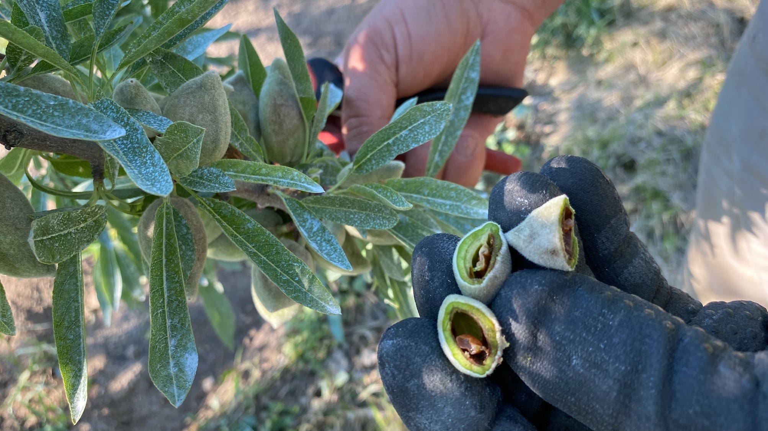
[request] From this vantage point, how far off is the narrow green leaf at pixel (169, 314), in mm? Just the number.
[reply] 180
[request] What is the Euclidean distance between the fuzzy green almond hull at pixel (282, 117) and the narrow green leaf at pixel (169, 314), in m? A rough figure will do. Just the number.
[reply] 0.08
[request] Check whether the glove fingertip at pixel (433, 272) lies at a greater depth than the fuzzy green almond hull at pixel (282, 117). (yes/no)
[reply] No
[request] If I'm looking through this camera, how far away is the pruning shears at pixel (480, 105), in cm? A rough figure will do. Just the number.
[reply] 31
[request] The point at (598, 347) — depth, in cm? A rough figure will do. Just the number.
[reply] 16
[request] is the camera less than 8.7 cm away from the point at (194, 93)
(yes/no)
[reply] No
